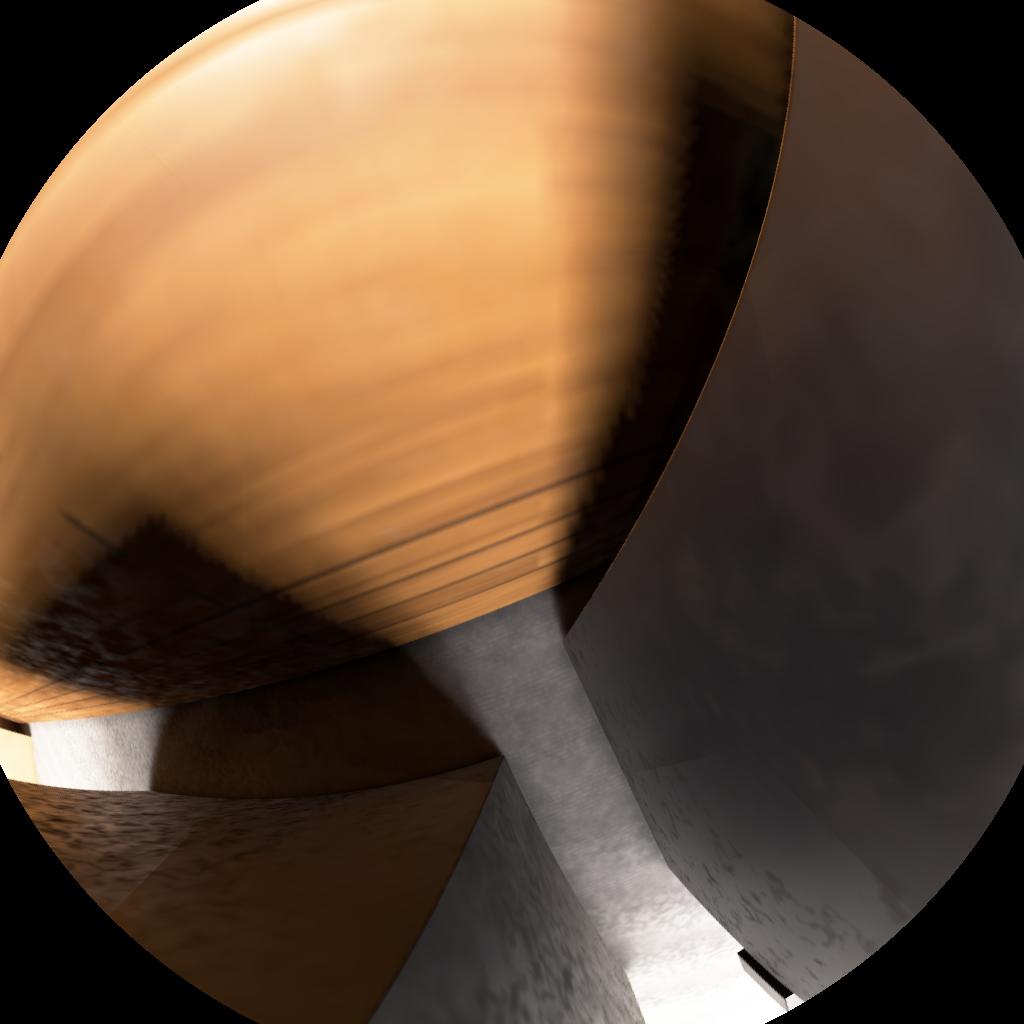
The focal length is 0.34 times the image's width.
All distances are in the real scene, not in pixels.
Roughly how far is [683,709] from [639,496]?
29.4 centimetres

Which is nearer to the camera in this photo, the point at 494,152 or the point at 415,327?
the point at 494,152

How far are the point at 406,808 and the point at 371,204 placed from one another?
1.661ft

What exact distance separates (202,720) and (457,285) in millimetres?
1000

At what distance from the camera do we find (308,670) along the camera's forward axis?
53.3 centimetres

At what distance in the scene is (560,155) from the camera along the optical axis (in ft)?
0.283

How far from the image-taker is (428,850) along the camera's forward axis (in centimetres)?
15.6

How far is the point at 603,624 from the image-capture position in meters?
0.289

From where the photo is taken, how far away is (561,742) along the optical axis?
0.487 meters

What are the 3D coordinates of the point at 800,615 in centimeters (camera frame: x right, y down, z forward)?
(8.7, 3.1, 7.5)

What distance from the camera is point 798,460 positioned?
65 millimetres

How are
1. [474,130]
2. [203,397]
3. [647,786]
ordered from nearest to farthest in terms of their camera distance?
1. [474,130]
2. [203,397]
3. [647,786]

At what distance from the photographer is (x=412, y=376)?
163mm

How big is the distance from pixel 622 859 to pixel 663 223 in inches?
31.70

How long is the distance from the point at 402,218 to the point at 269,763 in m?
0.860

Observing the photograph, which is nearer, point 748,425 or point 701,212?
point 748,425

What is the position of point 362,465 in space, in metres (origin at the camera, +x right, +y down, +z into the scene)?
(-0.093, -0.029, 0.199)

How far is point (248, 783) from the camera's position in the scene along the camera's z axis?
0.417 metres

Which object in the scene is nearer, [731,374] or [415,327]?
[731,374]

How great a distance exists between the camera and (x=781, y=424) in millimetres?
66

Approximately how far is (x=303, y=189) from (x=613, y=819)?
2.514 feet

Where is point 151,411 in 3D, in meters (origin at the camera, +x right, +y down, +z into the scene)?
(-0.177, -0.049, 0.096)

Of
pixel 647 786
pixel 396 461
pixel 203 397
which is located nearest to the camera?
pixel 203 397
